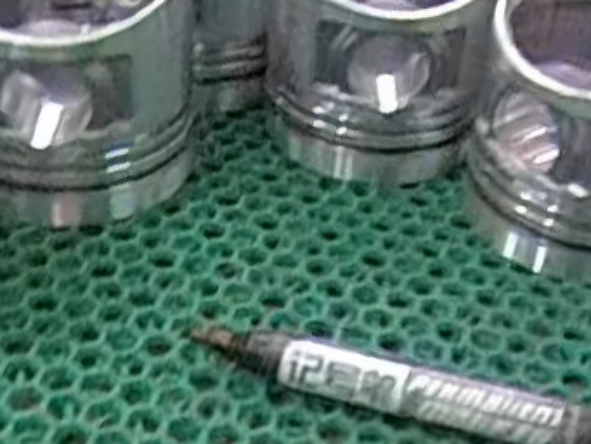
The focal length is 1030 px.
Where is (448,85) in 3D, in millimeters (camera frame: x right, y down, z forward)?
(57, -51, 383)

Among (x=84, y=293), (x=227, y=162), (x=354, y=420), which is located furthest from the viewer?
(x=227, y=162)

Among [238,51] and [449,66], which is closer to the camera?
[449,66]

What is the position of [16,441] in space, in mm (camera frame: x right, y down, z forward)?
(-78, 61, 297)

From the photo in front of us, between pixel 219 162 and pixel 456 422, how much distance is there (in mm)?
160

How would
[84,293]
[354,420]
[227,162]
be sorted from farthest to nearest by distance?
[227,162] > [84,293] > [354,420]

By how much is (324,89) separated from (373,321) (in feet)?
0.314

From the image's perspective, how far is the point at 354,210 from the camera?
0.391 m

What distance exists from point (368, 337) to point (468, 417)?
0.052m

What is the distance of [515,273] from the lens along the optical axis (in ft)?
1.201

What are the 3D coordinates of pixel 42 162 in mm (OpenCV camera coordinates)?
(-85, -20, 355)

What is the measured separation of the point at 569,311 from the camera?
352 mm

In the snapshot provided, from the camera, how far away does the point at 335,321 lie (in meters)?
0.341

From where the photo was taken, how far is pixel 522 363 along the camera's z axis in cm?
33.2

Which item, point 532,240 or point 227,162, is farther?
point 227,162

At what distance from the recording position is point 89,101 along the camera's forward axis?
34.6 cm

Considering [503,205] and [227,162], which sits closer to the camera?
[503,205]

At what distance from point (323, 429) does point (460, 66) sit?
0.148 meters

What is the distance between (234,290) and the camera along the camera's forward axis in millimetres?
351

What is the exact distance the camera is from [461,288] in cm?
35.9

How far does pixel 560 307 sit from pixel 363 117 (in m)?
0.102

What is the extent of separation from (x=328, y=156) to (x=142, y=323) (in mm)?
106

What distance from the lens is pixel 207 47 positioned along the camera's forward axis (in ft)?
1.411
